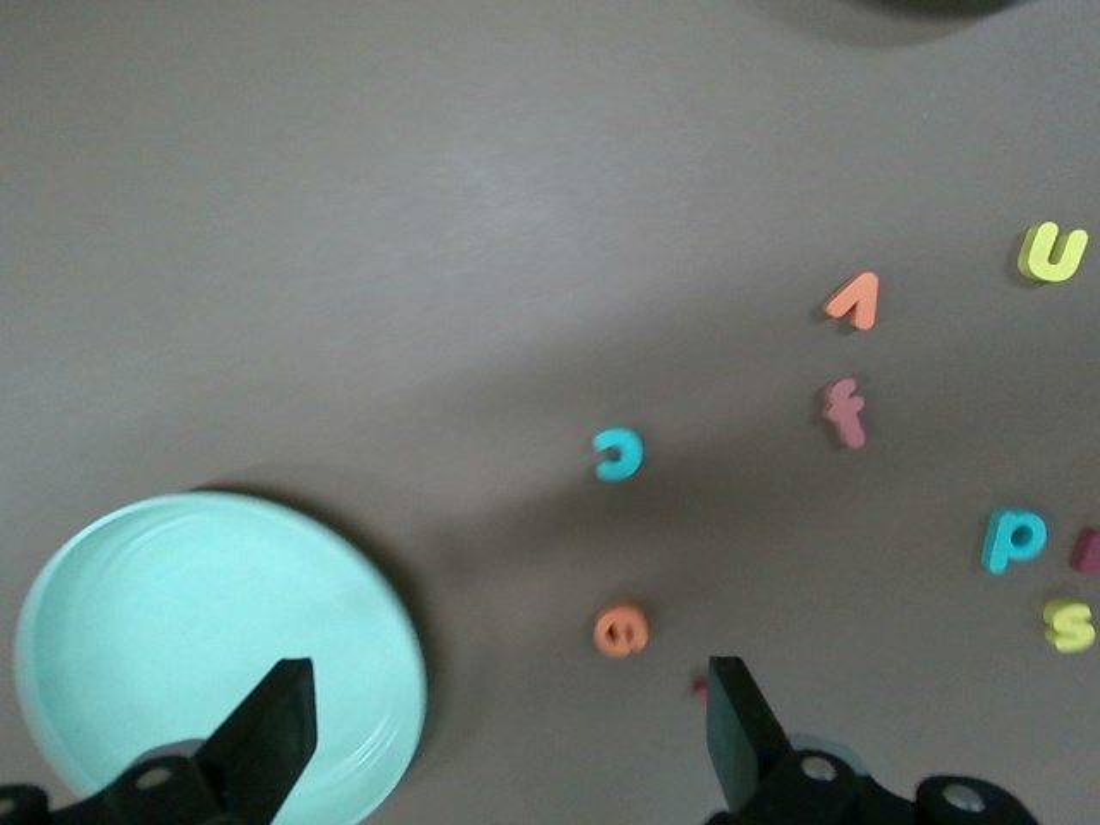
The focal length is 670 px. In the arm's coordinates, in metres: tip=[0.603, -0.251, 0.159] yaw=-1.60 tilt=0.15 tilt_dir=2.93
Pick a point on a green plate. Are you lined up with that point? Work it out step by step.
Green plate: at (158, 617)
Spot straight below the gripper: (543, 470)
Error right in the image ≈ -0.199 m
Error up in the image ≈ -0.075 m
Image right, in the arm's axes = (cos(yaw), sin(yaw)) = (cos(-1.60), sin(-1.60)) = (-0.029, -1.000)
Image up, in the arm's axes = (-sin(yaw), cos(yaw)) = (1.000, -0.029)
Move = error right × image right + error up × image up = -0.199 × (-0.029, -1.000) + (-0.075) × (1.000, -0.029) = (-0.069, 0.201) m
Target = tip + move = (0.603, -0.251) + (-0.069, 0.201) = (0.534, -0.050) m
Length of the move = √((-0.069)² + 0.201²) = 0.213 m
Lined up (within 0.02 m)? 0.213 ≥ 0.02, so no
